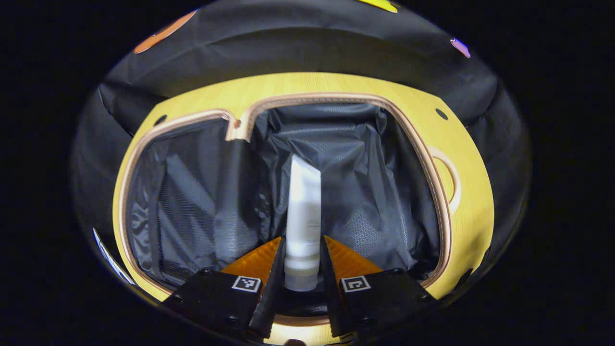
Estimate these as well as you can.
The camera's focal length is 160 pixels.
Given the surface at x=332, y=196 and the surface at x=322, y=142, the farther one from the lens is the surface at x=322, y=142.
The z-distance from the camera to the surface at x=424, y=165 is 146 mm.
The surface at x=424, y=165 and the surface at x=322, y=142 sit about 146 mm from each other.
